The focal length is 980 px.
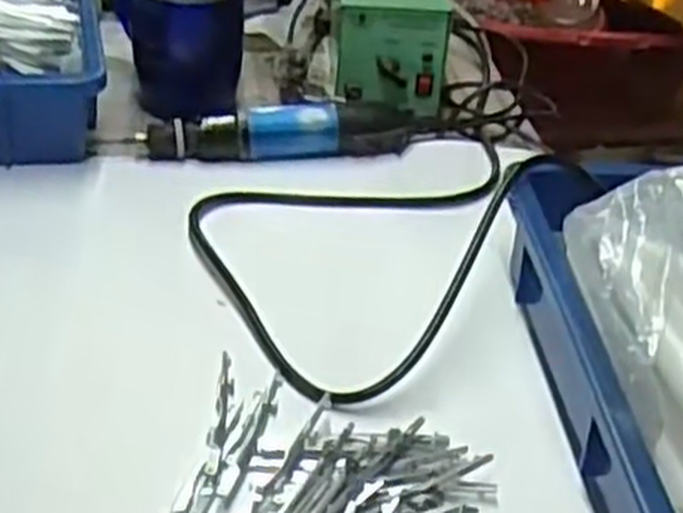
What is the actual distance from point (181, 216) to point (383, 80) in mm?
248

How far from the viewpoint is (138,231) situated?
0.68 m

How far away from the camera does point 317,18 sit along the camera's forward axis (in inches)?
40.10

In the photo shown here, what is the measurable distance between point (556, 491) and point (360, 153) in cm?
36.3

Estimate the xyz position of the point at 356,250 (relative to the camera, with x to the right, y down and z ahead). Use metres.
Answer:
(0.010, -0.004, 0.673)

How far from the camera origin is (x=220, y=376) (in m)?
0.57

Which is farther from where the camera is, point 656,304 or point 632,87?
point 632,87

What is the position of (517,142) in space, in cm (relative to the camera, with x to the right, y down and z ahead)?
(15.5, -10.0, 85.9)

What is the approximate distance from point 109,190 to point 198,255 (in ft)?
0.37

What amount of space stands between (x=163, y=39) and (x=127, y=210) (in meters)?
0.18

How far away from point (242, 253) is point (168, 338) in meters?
0.09

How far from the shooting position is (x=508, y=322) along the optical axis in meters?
0.63

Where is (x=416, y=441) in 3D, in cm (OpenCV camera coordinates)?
(4.1, 10.1, 52.9)

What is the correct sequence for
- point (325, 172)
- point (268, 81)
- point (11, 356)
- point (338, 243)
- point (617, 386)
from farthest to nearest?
point (268, 81) → point (325, 172) → point (338, 243) → point (11, 356) → point (617, 386)

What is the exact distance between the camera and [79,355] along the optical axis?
0.57 meters

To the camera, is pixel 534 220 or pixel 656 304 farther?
pixel 534 220

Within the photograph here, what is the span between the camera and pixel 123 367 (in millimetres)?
565

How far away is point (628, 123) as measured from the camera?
1.20 metres

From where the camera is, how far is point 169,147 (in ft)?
2.52

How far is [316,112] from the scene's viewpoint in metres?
0.78

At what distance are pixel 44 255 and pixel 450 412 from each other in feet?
0.94

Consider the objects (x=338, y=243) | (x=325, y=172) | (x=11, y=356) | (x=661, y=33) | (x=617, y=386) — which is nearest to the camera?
(x=617, y=386)

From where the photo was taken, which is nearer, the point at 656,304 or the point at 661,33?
the point at 656,304
